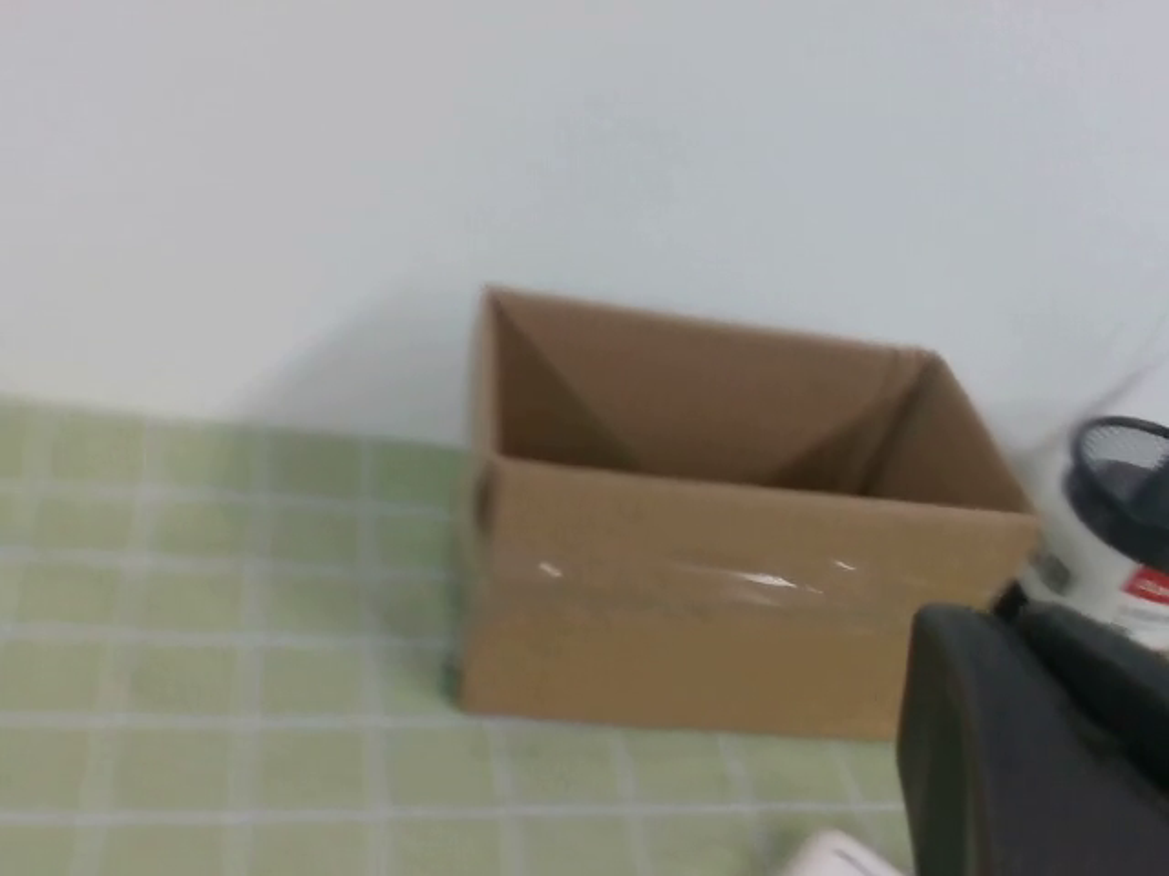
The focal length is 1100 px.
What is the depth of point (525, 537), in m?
0.38
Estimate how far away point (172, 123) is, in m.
0.45
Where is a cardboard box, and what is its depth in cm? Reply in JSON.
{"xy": [731, 550], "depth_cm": 39.3}
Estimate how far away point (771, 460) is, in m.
0.51
